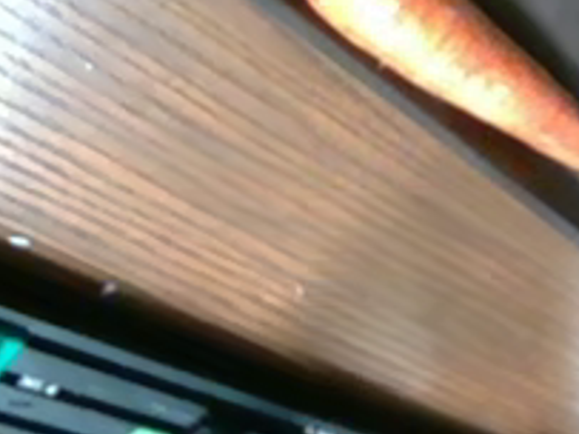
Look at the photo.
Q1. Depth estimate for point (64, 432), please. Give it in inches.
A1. About 13 inches.

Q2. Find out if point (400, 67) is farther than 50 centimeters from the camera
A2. Nope.

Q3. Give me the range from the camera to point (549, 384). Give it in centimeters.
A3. The depth is 42 centimeters.

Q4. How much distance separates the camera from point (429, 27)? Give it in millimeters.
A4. It's 229 millimeters away.

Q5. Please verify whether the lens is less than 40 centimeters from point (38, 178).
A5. Yep.

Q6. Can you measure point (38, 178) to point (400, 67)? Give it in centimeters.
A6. 11 centimeters or so.

